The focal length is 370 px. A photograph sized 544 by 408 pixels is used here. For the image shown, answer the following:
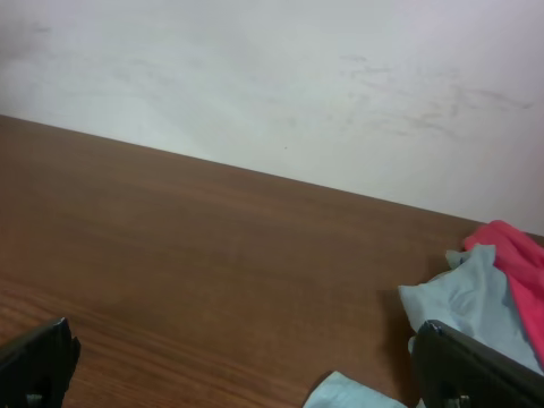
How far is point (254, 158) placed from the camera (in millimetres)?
637

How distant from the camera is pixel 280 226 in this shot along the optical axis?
0.49m

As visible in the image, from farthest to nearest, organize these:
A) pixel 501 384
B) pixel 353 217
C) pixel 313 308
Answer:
pixel 353 217 → pixel 313 308 → pixel 501 384

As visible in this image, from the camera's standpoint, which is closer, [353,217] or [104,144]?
[353,217]

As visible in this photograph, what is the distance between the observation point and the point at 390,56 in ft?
1.76

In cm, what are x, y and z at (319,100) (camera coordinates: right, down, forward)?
(7.2, -16.2, 58.0)

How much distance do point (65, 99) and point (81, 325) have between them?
0.51 meters

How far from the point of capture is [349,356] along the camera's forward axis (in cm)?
31.9

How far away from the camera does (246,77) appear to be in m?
0.58

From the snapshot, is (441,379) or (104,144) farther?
(104,144)

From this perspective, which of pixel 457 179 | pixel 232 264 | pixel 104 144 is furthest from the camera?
pixel 104 144

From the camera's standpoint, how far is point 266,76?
577mm

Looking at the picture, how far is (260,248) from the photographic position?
0.44 meters

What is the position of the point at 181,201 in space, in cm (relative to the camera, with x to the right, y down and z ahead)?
(-12.6, -0.4, 50.7)

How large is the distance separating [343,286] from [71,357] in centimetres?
34.1

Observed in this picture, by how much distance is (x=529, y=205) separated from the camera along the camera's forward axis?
595mm

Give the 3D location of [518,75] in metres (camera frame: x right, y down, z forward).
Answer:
(0.333, -0.175, 0.521)

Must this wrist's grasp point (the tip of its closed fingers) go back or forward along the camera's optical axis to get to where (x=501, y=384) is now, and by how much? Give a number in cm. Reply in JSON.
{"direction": "back", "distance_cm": 2.6}

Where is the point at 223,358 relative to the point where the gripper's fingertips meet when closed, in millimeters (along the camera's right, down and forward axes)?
(-31, 90, 199)

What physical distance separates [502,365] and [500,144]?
0.58 metres

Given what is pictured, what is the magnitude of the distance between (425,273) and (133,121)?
1.732 feet

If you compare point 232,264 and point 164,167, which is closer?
point 232,264

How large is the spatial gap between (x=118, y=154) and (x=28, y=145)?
14.7cm

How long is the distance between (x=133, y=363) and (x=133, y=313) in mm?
52

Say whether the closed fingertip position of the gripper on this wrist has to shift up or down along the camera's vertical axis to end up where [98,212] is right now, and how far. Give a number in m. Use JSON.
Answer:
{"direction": "up", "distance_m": 0.024}

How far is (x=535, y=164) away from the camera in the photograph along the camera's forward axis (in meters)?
0.57

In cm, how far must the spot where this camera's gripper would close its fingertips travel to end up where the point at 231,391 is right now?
20.4
